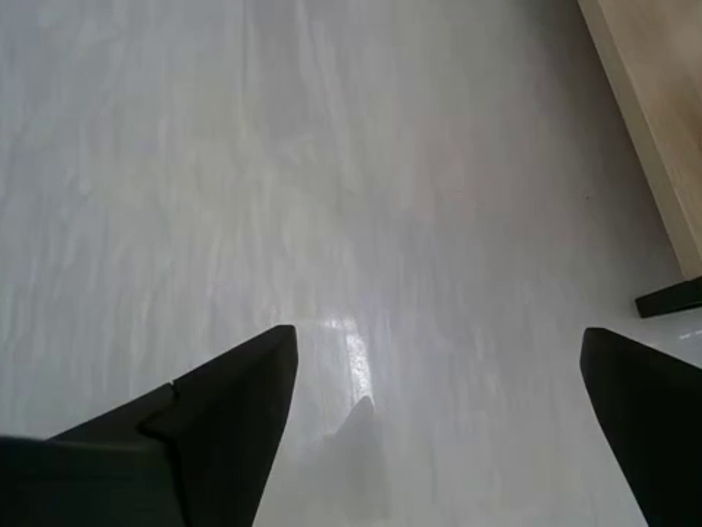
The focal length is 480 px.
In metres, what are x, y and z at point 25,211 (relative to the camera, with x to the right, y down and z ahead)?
(-0.125, -0.020, 0.195)

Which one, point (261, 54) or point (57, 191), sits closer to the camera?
point (57, 191)

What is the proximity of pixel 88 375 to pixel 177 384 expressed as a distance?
0.124 meters

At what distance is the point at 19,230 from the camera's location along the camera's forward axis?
0.629 feet

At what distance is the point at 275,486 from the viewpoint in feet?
0.586

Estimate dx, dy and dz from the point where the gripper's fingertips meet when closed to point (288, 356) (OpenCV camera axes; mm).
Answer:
(-34, 0, -7)

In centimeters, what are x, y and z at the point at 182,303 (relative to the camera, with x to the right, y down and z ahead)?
(-6.6, 1.6, 19.4)

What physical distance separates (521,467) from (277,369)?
0.154 metres

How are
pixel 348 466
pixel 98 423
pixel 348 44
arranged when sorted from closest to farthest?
pixel 98 423 → pixel 348 466 → pixel 348 44

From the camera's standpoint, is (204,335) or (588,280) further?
(588,280)

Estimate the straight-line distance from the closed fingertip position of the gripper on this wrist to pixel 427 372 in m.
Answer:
0.103

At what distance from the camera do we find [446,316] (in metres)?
0.216

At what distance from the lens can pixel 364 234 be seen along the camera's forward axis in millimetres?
221

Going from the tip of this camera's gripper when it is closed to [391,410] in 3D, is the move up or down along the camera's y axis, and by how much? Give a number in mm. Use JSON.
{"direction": "down", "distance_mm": 42}

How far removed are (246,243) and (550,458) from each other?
0.540 ft

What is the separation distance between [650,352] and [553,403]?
14.3cm

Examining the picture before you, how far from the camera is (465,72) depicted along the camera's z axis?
268mm

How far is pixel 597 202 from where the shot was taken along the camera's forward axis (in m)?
0.258

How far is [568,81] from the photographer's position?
0.934 ft

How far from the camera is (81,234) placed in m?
0.196

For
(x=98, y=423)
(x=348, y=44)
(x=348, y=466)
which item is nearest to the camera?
(x=98, y=423)

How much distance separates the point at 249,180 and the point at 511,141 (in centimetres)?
14.4

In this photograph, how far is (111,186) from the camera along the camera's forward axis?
0.205 m

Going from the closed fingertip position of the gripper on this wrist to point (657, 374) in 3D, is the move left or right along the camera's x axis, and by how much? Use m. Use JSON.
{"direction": "right", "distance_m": 0.030}

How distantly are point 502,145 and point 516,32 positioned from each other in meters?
0.088

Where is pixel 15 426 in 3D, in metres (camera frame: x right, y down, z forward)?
(-0.112, 0.055, 0.170)

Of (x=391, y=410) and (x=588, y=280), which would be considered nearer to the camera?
(x=391, y=410)
